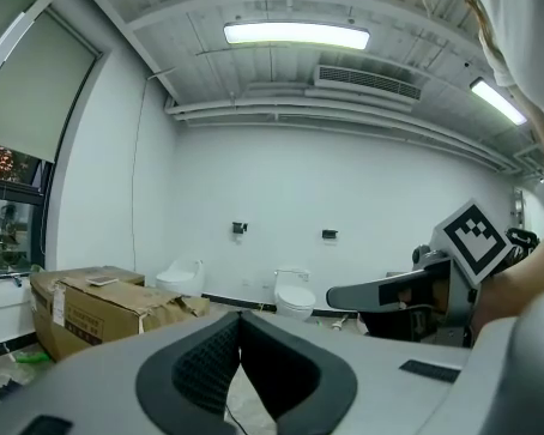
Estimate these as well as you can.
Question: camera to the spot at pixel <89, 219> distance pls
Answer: About 107 centimeters.

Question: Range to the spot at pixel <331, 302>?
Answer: About 20 centimeters.

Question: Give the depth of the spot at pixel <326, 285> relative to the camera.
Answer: About 226 centimeters.

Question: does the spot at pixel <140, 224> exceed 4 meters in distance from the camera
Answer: No.

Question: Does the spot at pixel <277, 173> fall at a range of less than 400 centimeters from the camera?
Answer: Yes.

